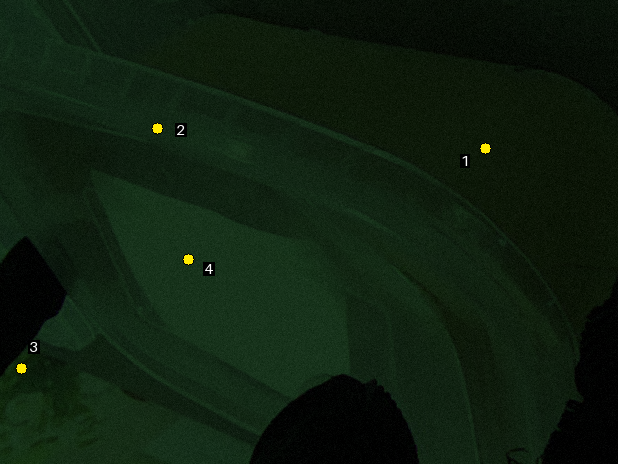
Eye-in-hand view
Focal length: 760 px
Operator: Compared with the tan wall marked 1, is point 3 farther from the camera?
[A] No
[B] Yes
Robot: [B] Yes
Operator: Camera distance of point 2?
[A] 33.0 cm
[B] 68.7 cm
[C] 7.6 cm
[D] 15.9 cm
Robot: [D] 15.9 cm
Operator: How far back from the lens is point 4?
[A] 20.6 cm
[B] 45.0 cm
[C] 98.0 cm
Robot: [A] 20.6 cm
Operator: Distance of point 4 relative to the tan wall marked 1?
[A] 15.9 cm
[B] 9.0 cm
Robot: [B] 9.0 cm
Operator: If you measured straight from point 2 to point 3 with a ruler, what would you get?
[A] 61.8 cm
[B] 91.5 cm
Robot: [A] 61.8 cm
